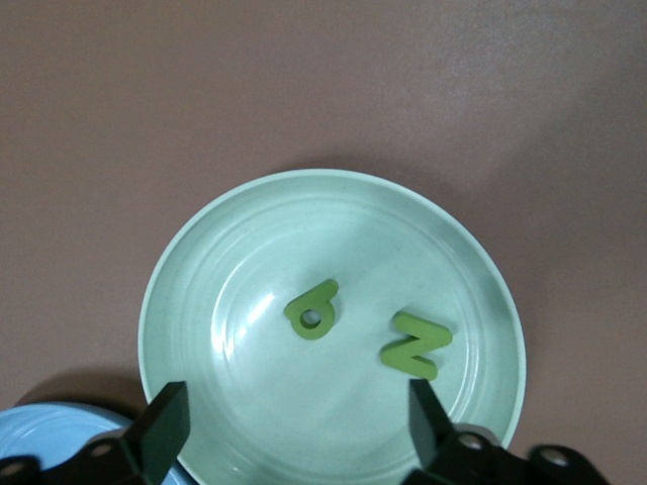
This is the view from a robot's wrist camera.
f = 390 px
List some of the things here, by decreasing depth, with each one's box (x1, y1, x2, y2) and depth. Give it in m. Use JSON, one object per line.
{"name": "blue plate", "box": [0, 403, 194, 485], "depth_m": 0.249}
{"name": "light green plate", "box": [138, 170, 526, 485], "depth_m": 0.228}
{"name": "green letter", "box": [284, 279, 339, 340], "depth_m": 0.215}
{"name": "green letter", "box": [380, 311, 453, 380], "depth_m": 0.207}

